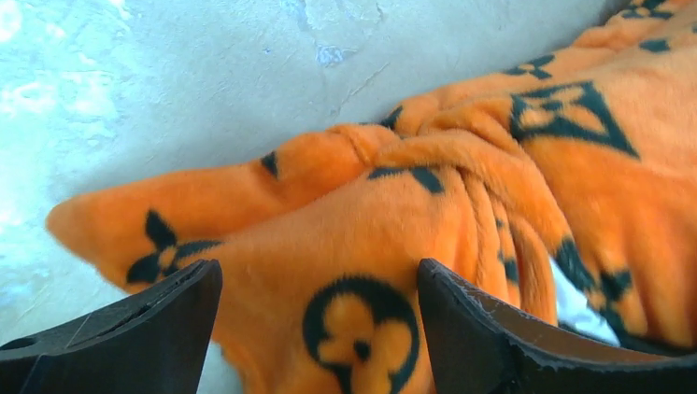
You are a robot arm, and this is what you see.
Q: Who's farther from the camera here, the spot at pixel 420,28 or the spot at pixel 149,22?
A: the spot at pixel 420,28
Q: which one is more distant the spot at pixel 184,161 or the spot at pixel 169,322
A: the spot at pixel 184,161
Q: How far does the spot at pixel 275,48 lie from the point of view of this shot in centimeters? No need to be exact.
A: around 24 cm
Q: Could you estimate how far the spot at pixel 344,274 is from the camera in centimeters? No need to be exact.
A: around 16 cm
